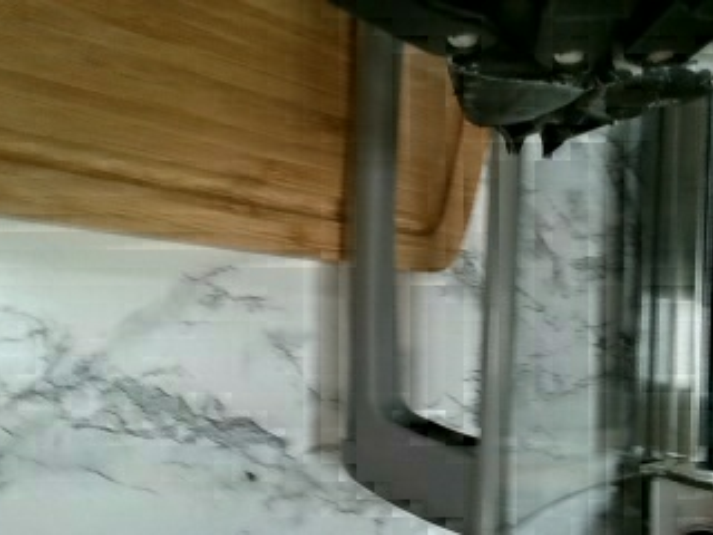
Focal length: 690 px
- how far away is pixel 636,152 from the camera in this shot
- about 15.2 in
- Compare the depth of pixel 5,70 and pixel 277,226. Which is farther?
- pixel 277,226
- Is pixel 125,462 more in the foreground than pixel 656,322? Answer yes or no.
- yes
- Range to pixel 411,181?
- about 10.9 in
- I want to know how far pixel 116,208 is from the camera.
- about 8.6 in
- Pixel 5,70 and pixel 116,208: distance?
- about 1.9 in
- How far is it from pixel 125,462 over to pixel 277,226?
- about 3.7 in
